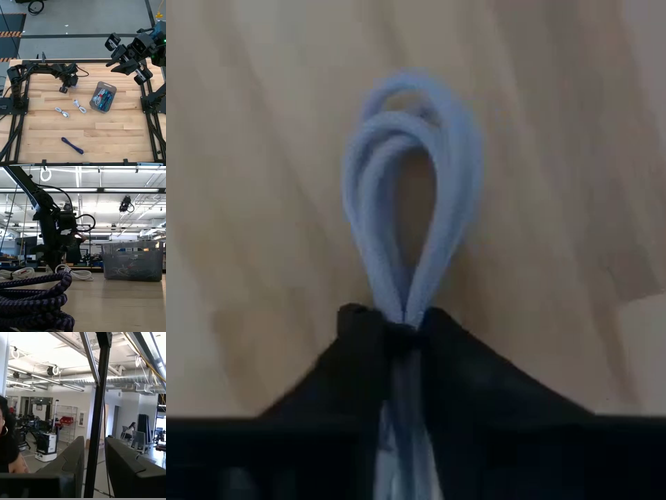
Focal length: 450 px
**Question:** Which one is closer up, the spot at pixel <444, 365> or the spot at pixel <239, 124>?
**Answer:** spot at pixel <444, 365>

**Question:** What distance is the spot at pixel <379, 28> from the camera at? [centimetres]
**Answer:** 10.6

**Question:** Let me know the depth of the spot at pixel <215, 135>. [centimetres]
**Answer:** 10.8

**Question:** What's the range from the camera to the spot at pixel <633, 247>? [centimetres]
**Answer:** 11.2

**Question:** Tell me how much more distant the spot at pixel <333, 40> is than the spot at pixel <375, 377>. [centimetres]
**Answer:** 3.5

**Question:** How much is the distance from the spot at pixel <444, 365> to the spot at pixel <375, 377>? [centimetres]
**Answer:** 1.4

